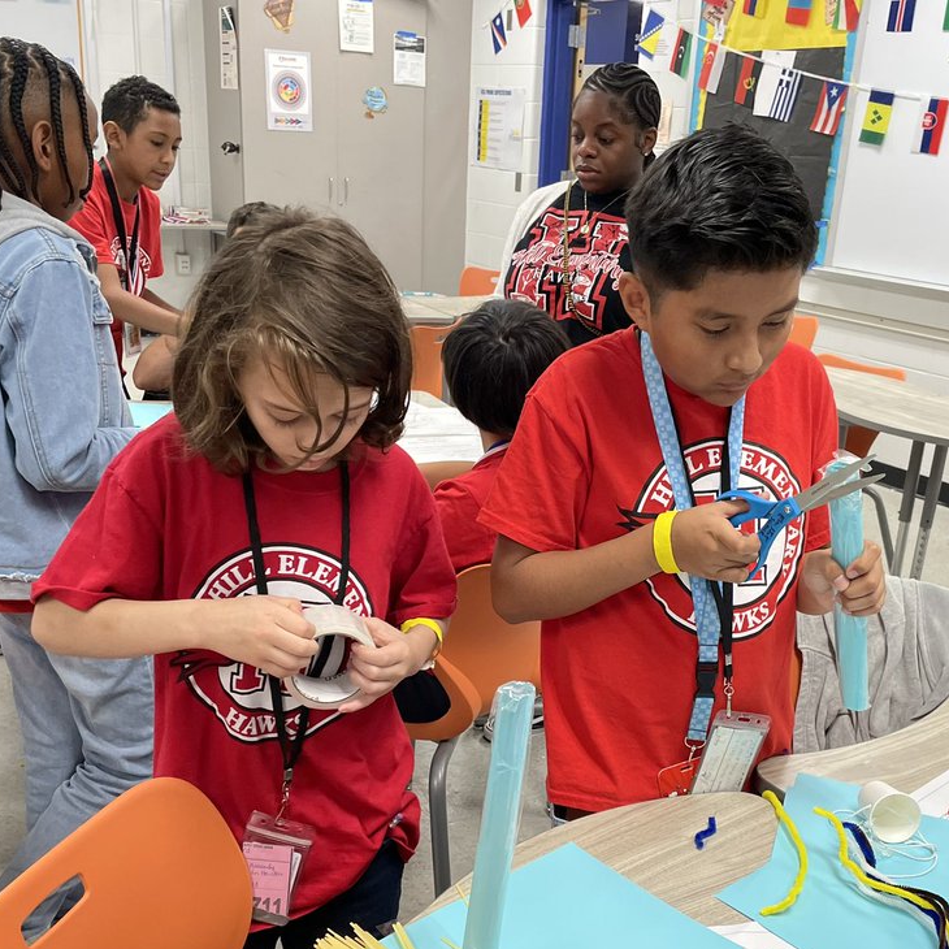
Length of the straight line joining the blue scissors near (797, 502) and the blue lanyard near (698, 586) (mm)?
153 millimetres.
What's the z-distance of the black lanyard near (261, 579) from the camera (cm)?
109.4 centimetres.
